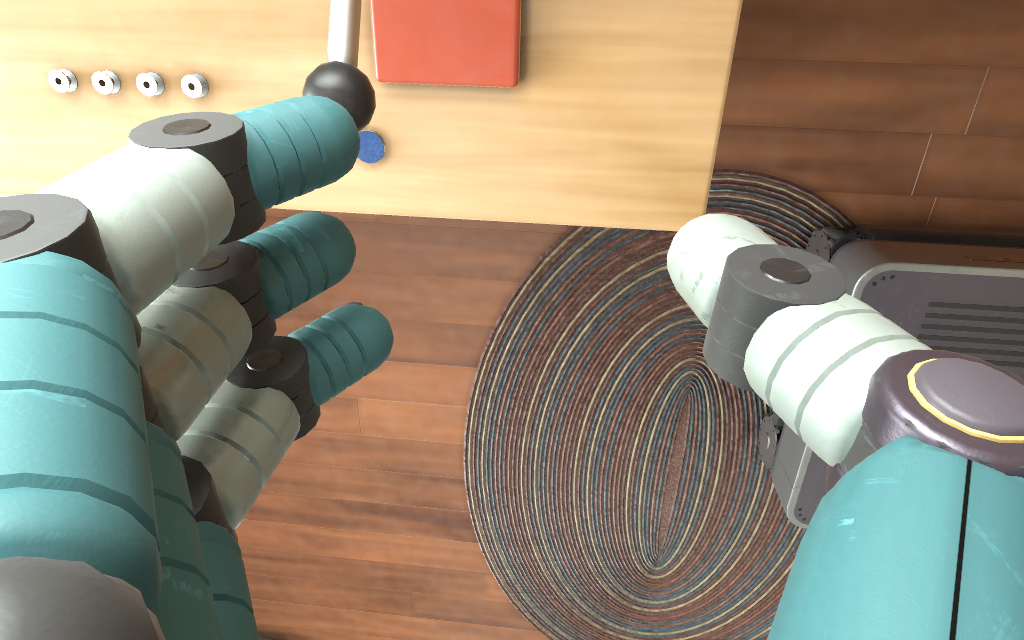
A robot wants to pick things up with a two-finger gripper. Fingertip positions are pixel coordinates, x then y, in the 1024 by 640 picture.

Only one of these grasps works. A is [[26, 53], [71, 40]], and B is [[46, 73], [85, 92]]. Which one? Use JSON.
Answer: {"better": "B", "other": "misses"}

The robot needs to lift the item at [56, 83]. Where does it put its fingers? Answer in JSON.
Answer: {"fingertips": [[56, 57], [75, 102]]}

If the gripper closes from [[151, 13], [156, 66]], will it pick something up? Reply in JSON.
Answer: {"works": false, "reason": "misses"}

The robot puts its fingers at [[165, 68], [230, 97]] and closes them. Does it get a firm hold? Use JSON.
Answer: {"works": true}

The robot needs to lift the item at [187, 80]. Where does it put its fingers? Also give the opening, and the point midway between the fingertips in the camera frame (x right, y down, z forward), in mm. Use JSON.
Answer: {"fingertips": [[188, 62], [206, 108]], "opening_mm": 42, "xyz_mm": [-301, -224, 580]}

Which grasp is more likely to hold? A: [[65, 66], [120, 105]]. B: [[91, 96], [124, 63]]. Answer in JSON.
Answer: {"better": "B", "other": "slips"}

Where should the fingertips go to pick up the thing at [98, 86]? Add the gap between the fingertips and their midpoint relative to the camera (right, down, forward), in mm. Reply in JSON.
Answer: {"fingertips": [[100, 58], [118, 104]], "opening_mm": 41, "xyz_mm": [-391, -231, 588]}

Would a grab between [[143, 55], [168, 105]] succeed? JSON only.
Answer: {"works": true}

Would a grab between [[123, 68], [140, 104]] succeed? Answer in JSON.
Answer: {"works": false, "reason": "misses"}

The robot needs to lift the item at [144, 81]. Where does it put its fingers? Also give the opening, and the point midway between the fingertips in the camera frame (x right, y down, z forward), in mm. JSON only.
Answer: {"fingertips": [[144, 58], [162, 105]], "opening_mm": 42, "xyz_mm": [-345, -229, 583]}

